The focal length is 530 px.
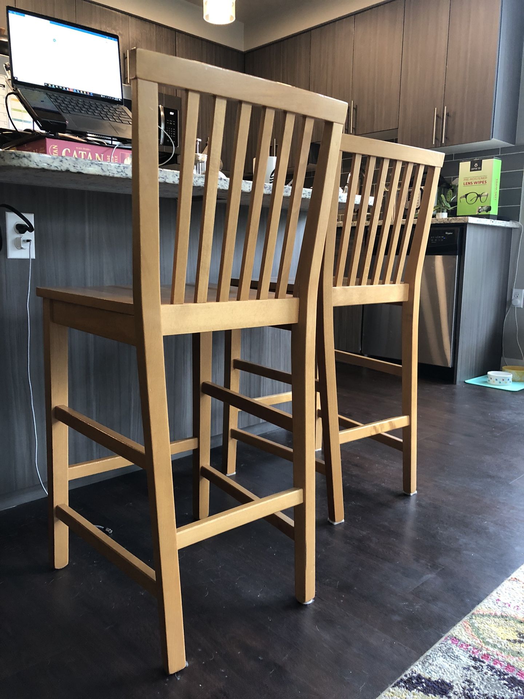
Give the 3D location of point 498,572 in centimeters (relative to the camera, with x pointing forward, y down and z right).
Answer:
(121, 51, 54)

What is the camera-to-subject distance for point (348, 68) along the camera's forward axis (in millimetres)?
3902

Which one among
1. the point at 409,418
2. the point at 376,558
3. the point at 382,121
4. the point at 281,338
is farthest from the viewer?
the point at 382,121

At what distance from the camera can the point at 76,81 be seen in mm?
1551

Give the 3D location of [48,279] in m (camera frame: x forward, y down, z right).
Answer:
(1.49, -0.20, -0.60)

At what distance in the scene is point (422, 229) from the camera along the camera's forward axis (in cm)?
151

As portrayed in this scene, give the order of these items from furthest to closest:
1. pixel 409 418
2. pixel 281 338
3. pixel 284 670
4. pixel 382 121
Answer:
pixel 382 121 → pixel 281 338 → pixel 409 418 → pixel 284 670

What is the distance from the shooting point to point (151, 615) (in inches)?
41.4

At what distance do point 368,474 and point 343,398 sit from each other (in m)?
0.93

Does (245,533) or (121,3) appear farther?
(121,3)

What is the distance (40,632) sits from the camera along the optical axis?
997 mm

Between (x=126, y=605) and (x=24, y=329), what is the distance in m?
0.79

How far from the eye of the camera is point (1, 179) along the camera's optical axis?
127 cm

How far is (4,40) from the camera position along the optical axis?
1699 millimetres

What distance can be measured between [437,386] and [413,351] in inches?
60.7

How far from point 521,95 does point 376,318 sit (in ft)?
5.30

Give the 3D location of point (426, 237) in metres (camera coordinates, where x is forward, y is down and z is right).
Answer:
(1.51, -0.32, 0.47)

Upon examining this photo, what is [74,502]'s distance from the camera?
152cm

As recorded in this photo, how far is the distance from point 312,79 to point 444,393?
2.77 m

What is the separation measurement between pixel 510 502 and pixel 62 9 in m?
3.92

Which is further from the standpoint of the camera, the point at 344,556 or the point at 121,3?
the point at 121,3

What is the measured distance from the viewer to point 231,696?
86cm

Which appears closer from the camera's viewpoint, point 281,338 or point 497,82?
point 281,338
